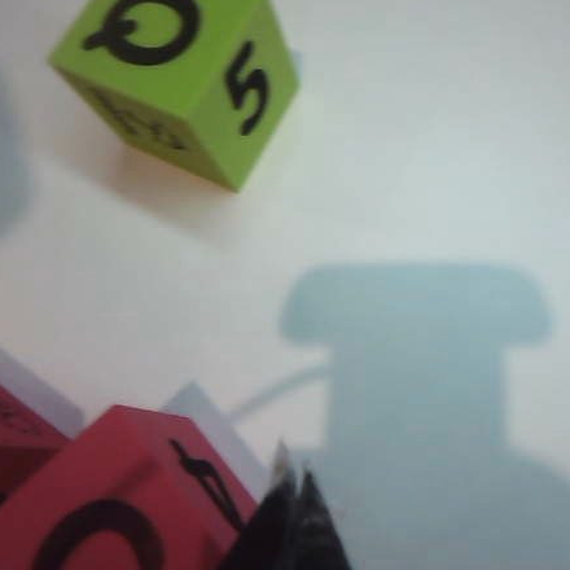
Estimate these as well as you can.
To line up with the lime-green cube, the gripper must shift left.
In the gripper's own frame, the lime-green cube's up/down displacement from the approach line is 41 millimeters up.
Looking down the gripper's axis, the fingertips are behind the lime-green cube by 120 millimeters.
